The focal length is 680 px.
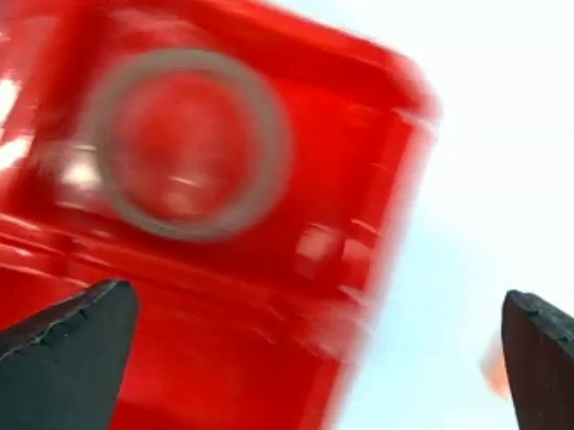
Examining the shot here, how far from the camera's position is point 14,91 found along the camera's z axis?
273mm

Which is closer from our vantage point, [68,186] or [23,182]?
[23,182]

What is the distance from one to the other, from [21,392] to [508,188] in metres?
0.349

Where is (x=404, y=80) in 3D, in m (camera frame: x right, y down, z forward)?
(0.056, -0.064, 0.321)

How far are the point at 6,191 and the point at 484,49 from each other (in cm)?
27.2

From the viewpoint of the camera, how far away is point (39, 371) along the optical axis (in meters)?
0.108

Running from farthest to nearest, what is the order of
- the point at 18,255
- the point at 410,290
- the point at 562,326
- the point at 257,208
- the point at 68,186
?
the point at 410,290 → the point at 257,208 → the point at 68,186 → the point at 18,255 → the point at 562,326

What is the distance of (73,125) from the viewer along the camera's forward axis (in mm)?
334

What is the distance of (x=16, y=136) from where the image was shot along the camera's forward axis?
27.4 centimetres

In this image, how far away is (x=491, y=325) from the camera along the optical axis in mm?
404

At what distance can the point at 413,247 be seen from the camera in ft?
1.284

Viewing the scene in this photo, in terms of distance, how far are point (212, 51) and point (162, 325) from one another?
14.2 centimetres

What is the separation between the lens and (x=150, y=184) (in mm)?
352

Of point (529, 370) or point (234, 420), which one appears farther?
point (234, 420)

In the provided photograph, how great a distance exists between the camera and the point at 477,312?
402 millimetres

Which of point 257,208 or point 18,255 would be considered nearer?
point 18,255

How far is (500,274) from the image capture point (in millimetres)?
405

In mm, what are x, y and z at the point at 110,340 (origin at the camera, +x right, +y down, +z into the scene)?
(-36, 26, 141)

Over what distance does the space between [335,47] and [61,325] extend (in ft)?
0.706

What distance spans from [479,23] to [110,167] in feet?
0.740

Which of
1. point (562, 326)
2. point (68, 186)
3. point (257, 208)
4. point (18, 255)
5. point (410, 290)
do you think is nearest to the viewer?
point (562, 326)

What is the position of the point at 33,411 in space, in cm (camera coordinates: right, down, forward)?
(-3.9, 3.0, 10.7)

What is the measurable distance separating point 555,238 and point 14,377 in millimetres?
374
